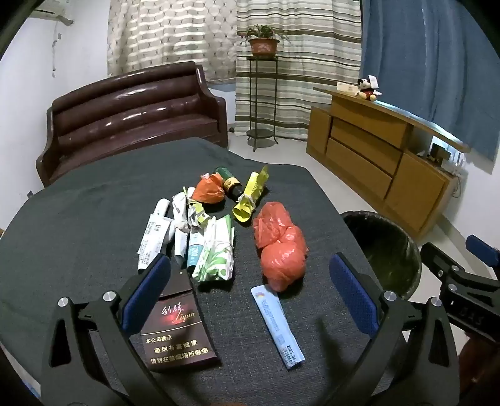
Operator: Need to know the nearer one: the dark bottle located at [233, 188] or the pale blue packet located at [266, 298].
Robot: The pale blue packet
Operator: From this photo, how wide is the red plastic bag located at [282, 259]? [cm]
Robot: Approx. 3.9 cm
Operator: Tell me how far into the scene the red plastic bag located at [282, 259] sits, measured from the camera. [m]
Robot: Approx. 0.155 m
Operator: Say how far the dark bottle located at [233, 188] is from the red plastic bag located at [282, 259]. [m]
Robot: Approx. 0.148 m
